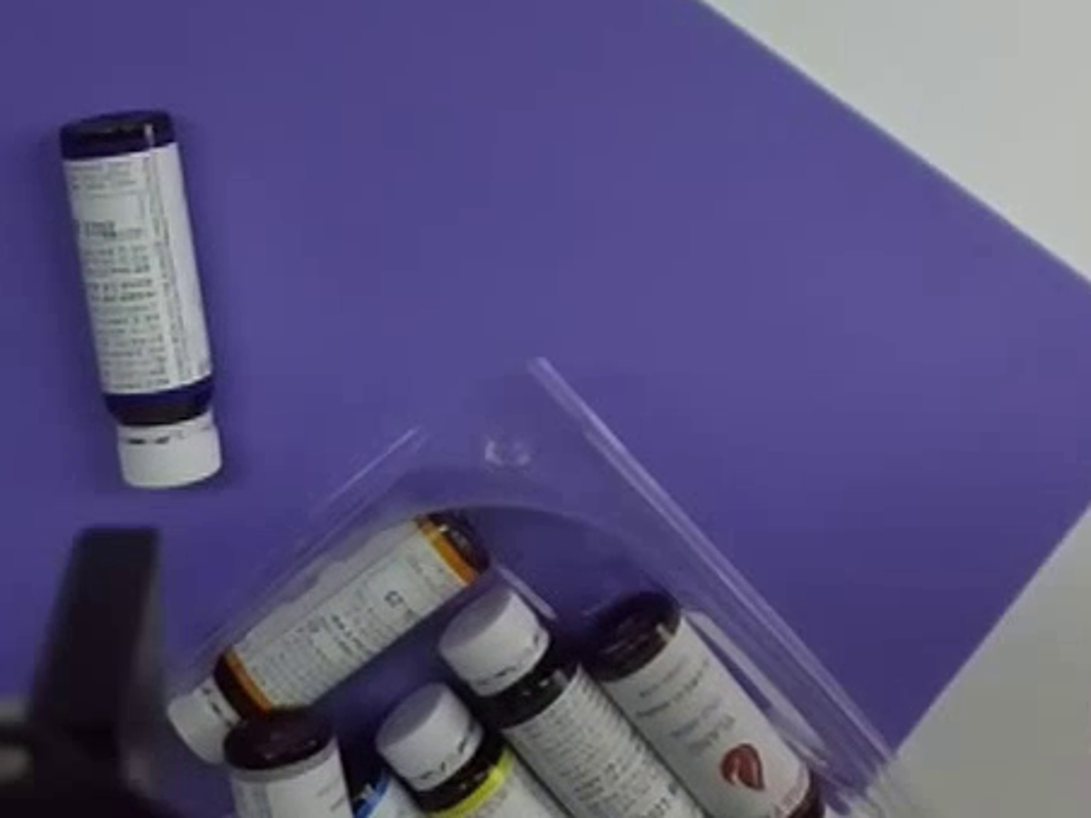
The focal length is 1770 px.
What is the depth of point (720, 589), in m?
0.408
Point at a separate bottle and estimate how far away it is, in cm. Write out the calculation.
Pixel: (138, 283)
Edges: (113, 117), (175, 488)
Apparent span = √((175 - 113)² + (488 - 117)²) = 376 px
True span ≈ 7.9 cm
Distance from the camera = focal length · true span / apparent span = 1770 · 7.9 / 376 = 37.2 cm
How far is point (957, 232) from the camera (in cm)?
38.8
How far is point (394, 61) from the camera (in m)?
0.378
